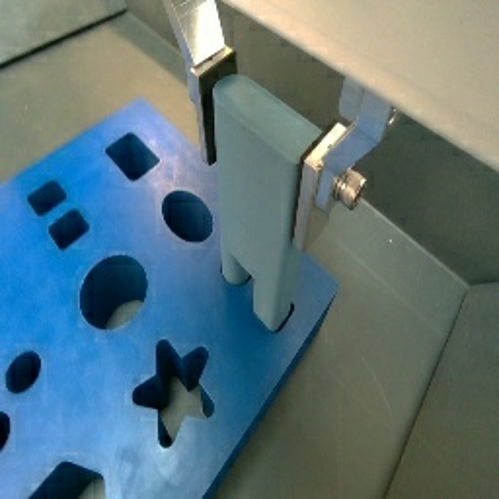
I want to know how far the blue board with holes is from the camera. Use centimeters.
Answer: That's 17.7 cm.
